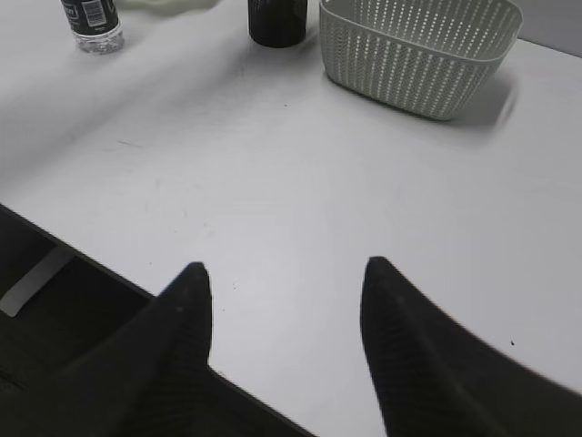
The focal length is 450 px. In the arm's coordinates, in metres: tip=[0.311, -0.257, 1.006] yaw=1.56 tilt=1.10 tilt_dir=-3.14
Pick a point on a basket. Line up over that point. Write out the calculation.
Basket: at (414, 59)
Where the gripper would land: below the image
Gap right in the image ≈ 0.127 m
Gap up in the image ≈ 0.330 m
Image right, in the arm's axes = (cos(yaw), sin(yaw)) = (cos(1.56), sin(1.56)) = (0.011, 1.000)
Image up, in the arm's axes = (-sin(yaw), cos(yaw)) = (-1.000, 0.011)
Move = gap right × image right + gap up × image up = 0.127 × (0.011, 1.000) + 0.330 × (-1.000, 0.011) = (-0.329, 0.131) m
Target = tip + move = (0.311, -0.257) + (-0.329, 0.131) = (-0.018, -0.126) m
Length of the move = √((-0.329)² + 0.131²) = 0.354 m
Already lined up (within 0.02 m)? 0.354 ≥ 0.02, so no
